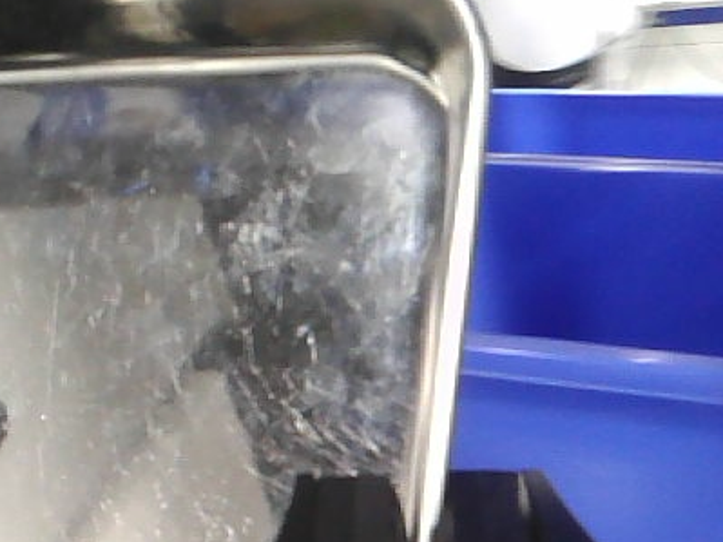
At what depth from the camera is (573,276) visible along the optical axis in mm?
686

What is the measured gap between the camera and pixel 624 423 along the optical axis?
1.217 ft

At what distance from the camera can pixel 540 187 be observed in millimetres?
664

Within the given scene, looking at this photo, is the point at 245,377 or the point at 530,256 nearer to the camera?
the point at 245,377

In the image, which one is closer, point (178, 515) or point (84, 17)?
point (178, 515)

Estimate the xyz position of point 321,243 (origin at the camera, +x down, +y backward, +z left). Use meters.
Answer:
(-0.005, -0.162, 0.007)

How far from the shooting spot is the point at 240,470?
15.2 cm

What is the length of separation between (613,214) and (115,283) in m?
0.535

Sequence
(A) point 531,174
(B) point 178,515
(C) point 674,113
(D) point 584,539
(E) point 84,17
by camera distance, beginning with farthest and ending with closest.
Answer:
(C) point 674,113 > (A) point 531,174 > (E) point 84,17 > (B) point 178,515 > (D) point 584,539

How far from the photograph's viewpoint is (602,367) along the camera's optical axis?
1.184ft

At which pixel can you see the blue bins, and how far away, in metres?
(696, 338), 0.677 metres

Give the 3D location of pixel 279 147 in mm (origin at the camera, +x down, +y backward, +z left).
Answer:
(-23, -171, 15)

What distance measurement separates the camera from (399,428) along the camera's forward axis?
159 mm

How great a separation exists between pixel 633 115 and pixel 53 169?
0.770 meters

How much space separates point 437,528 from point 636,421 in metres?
0.288

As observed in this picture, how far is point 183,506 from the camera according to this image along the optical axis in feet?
0.496

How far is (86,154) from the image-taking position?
7.07 inches

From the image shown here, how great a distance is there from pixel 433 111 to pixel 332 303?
0.050m
